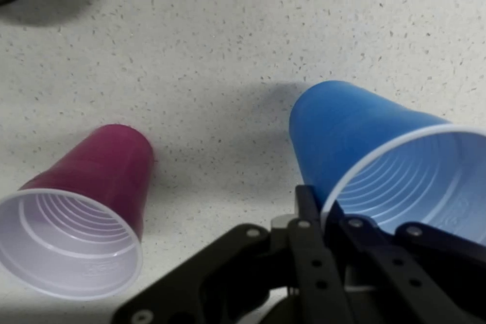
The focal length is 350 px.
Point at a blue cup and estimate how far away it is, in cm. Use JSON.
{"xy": [407, 166], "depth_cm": 20.9}
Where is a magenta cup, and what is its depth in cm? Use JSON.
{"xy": [66, 225], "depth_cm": 26.5}
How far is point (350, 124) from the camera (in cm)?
16.1
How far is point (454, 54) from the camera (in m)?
0.27
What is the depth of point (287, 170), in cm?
32.5
